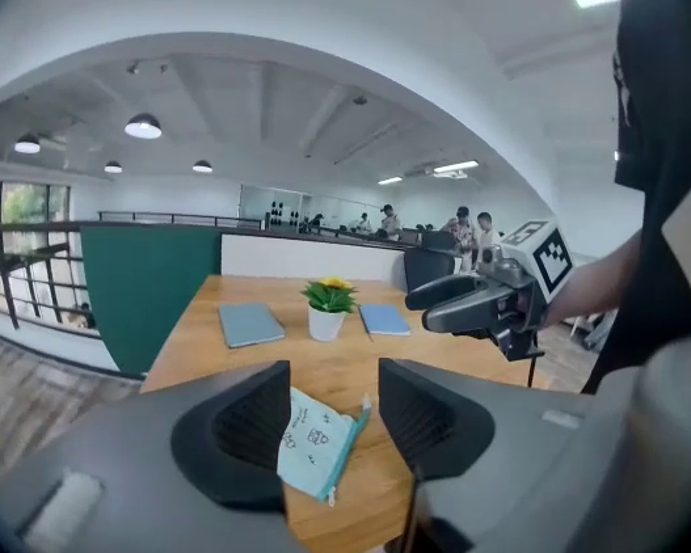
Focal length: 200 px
**distance camera the spot at x=471, y=245**
around 2.76 meters

**Which sits in front relative to the camera, the spot at x=479, y=174 or the spot at x=232, y=89?**
the spot at x=232, y=89

**Is the spot at x=414, y=110 farther from the camera than the spot at x=405, y=219, or is it the other way around?**
the spot at x=405, y=219

**Straight-line distance, the spot at x=193, y=176 to the spot at x=405, y=219?**
around 6.04 meters

**When you look at this photo, can you tell me which of the two, the spot at x=383, y=109 or the spot at x=193, y=176, is positioned farther away from the camera that took it?**
the spot at x=193, y=176

**Say how far the spot at x=383, y=109 is from the spot at x=414, y=110.**
around 1.66 meters

